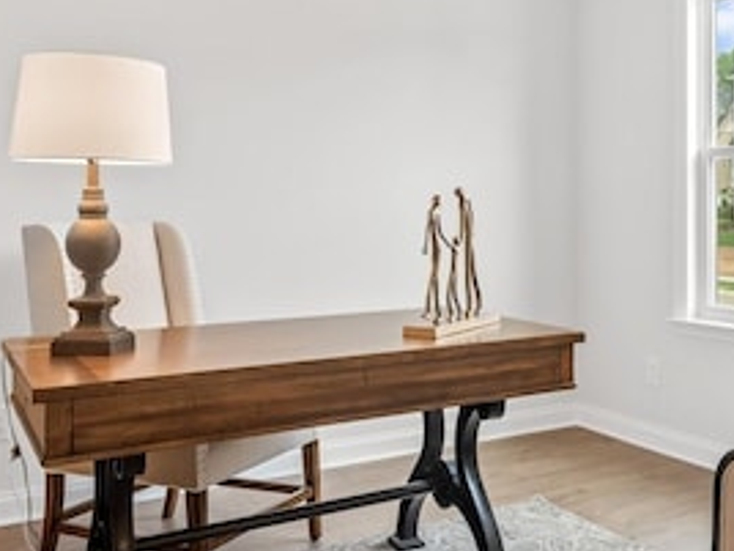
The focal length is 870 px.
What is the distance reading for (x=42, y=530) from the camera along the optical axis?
2.89 metres

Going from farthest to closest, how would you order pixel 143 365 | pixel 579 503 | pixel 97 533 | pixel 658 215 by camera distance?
1. pixel 658 215
2. pixel 579 503
3. pixel 97 533
4. pixel 143 365

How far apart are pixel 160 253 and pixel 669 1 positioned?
2.48m

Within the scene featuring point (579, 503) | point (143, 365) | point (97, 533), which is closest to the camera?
point (143, 365)

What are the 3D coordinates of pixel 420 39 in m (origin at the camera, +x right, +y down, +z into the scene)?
(0.25, -1.09, 3.95)

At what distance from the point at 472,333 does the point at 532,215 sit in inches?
81.7

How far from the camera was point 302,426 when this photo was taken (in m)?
2.07

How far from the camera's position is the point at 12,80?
317 centimetres

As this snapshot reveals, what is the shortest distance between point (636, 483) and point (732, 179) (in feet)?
4.50

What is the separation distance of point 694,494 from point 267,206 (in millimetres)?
2039

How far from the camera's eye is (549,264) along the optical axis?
438 cm

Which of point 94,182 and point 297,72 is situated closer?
point 94,182

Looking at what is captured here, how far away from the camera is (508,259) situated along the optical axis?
4.27m

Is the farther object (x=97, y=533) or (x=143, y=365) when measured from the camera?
(x=97, y=533)

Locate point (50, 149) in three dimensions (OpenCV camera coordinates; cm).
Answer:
(-72, -30, 208)

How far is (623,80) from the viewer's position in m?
4.09

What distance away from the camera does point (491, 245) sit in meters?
4.22

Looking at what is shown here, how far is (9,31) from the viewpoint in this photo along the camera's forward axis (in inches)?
124

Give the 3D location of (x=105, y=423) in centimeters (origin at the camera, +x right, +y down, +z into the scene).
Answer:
(-52, 29, 184)

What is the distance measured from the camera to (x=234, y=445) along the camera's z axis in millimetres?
2459

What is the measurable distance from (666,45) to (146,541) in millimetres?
3008

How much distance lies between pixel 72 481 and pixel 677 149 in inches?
111

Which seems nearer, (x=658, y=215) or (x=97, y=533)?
(x=97, y=533)
